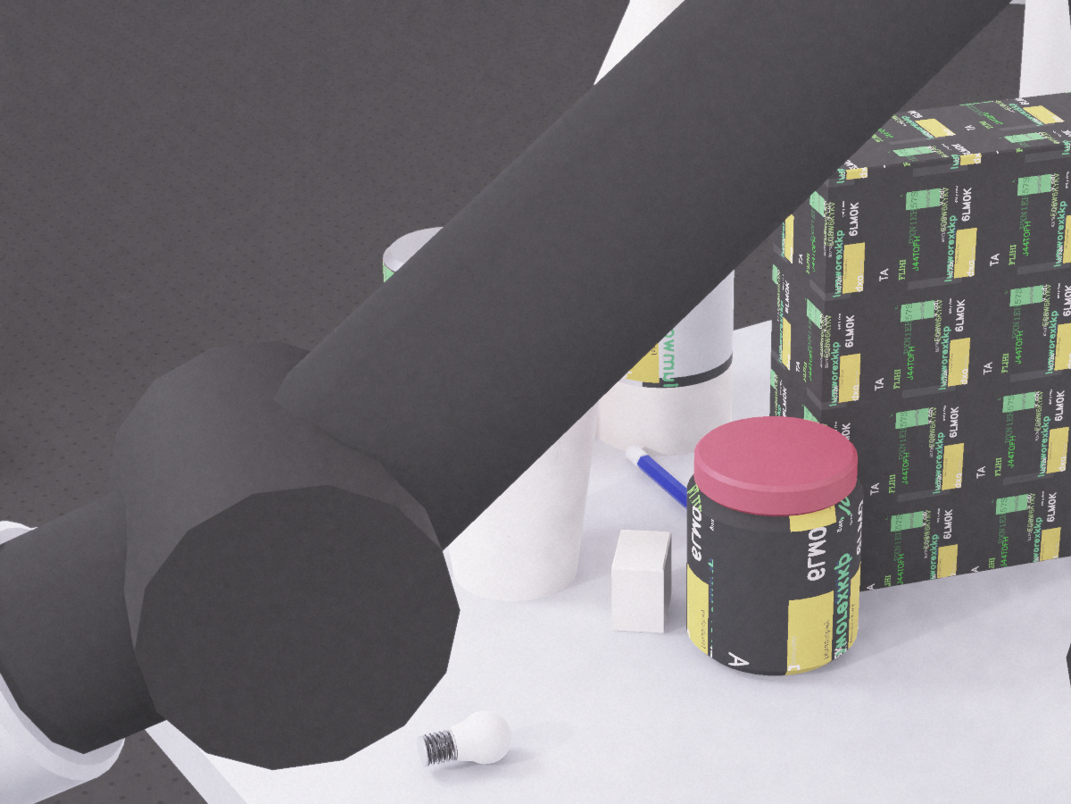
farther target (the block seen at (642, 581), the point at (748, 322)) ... the point at (748, 322)
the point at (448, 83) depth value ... 163 inches
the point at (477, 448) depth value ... 24 inches
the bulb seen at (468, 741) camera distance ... 41 inches
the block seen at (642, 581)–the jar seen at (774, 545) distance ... 3 inches
